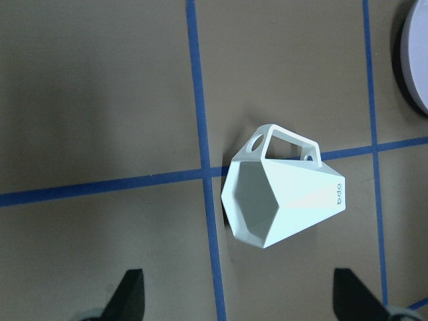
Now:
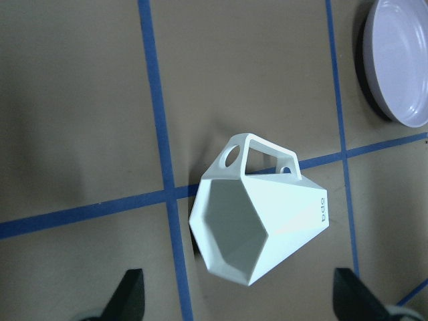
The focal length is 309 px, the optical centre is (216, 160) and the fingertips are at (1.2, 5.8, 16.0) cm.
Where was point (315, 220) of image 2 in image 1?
[331, 202]
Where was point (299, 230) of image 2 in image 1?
[312, 208]
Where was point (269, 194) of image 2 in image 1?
[286, 176]
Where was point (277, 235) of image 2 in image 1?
[288, 208]
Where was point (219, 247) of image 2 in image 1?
[244, 219]
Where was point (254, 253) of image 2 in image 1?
[268, 222]
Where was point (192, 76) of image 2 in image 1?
[229, 75]
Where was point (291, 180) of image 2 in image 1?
[311, 166]
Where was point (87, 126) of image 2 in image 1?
[143, 115]
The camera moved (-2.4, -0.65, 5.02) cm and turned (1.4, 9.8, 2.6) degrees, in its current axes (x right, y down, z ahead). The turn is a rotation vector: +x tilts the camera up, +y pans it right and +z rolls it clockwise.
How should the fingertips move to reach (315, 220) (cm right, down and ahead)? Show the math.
In image 1: (331, 202)
Lens distortion: small
With the camera's turn undone = (331, 202) rotated by (-1.4, -9.8, -2.6) degrees = (276, 204)
Parallax in x = 276 - 315 = -39 px
Pixels from centre = 276 - 216 = 60 px
Depth = (focal length * move right - pixels from centre * move ahead) / parallax = (309 * (-2.4) - 60 * 5.02) / (-39) = (-741.6 - 301.2) / (-39) = -1042.8 / (-39) = 26.7 cm
Right of the camera = (x - centre x) * depth / focal length = (315 - 216) * 26.7 / 309 = 8.6 cm
Down from the camera = (y - centre y) * depth / focal length = (220 - 160) * 26.7 / 309 = 5.2 cm
Offset = (right, down, depth) - fingertips = (8.6, 5.2, 26.7) - (1.2, 5.8, 16.0) = (7.4, -0.6, 10.7) cm
Between the fingers? no
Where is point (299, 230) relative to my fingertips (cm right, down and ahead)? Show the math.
In image 1: (312, 208)
Lens distortion: small
With the camera's turn undone = (312, 208) rotated by (-1.4, -9.8, -2.6) degrees = (259, 211)
Parallax in x = 259 - 299 = -40 px
Pixels from centre = 259 - 216 = 43 px
Depth = (focal length * move right - pixels from centre * move ahead) / parallax = (309 * (-2.4) - 43 * 5.02) / (-40) = (-741.6 - 215.86) / (-40) = -957.46 / (-40) = 23.9 cm
Right of the camera = (x - centre x) * depth / focal length = (299 - 216) * 23.9 / 309 = 6.4 cm
Down from the camera = (y - centre y) * depth / focal length = (230 - 160) * 23.9 / 309 = 5.4 cm
Offset = (right, down, depth) - fingertips = (6.4, 5.4, 23.9) - (1.2, 5.8, 16.0) = (5.2, -0.4, 7.9) cm
Between the fingers? no
